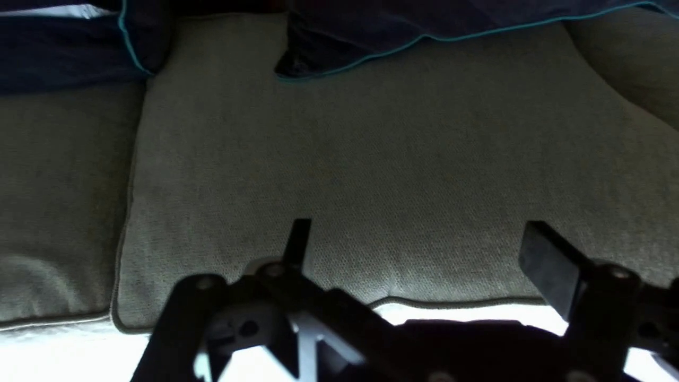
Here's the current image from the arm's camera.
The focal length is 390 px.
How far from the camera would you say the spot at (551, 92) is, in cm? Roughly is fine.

Somewhere near 43cm.

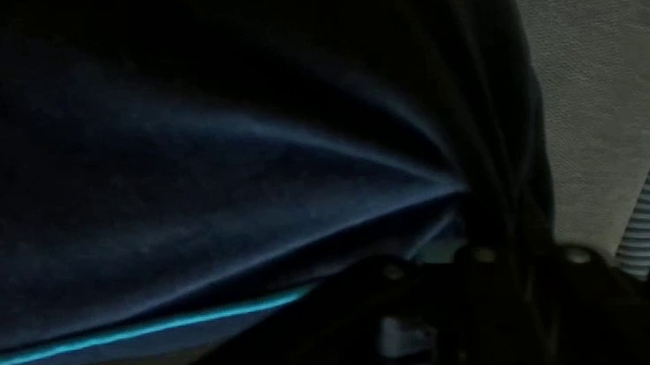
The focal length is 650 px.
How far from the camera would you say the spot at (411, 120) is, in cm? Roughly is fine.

Somewhere near 13cm.

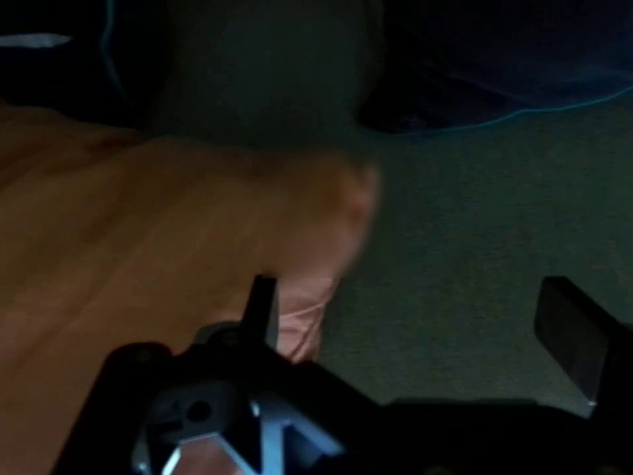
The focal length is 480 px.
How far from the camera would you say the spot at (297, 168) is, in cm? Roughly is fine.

Somewhere near 25cm.

